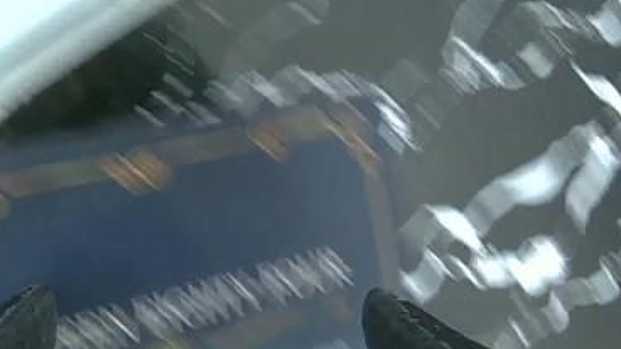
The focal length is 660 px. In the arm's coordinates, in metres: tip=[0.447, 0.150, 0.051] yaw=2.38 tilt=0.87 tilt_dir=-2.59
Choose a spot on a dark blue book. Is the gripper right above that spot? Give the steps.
Dark blue book: pixel (188, 268)
Where the gripper would land: (195, 297)
Offset right in the picture ≈ -0.001 m
Offset up in the picture ≈ 0.007 m
Picture right, in the arm's axes = (cos(yaw), sin(yaw)) = (cos(2.38), sin(2.38)) = (-0.724, 0.690)
Picture up, in the arm's axes = (-sin(yaw), cos(yaw)) = (-0.690, -0.724)
Move = offset right × picture right + offset up × picture up = -0.001 × (-0.724, 0.690) + 0.007 × (-0.690, -0.724) = (-0.004, -0.006) m
New position = tip + move = (0.447, 0.150) + (-0.004, -0.006) = (0.443, 0.144) m
Length of the move = √((-0.004)² + (-0.006)²) = 0.007 m
Lined up (within 0.02 m)? 0.007 < 0.02, so yes
